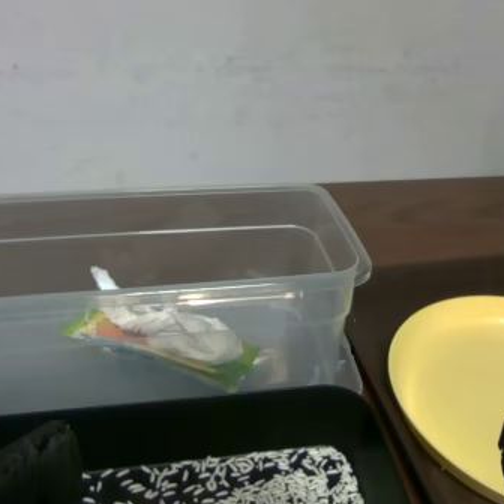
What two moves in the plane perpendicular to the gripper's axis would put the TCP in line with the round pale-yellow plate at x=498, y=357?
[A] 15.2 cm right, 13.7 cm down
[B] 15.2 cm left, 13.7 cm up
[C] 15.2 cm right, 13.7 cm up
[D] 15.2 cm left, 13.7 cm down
A
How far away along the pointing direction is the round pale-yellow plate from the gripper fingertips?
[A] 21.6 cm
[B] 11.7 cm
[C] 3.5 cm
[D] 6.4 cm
A
